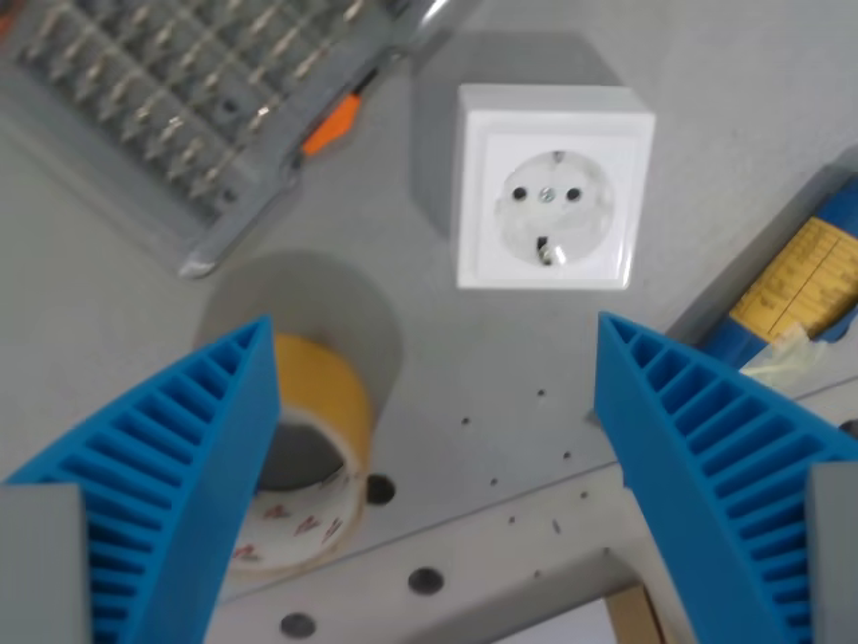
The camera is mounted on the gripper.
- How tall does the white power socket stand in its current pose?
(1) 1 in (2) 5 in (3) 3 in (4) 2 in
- 4
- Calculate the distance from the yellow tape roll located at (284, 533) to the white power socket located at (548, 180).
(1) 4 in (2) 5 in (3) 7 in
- 3
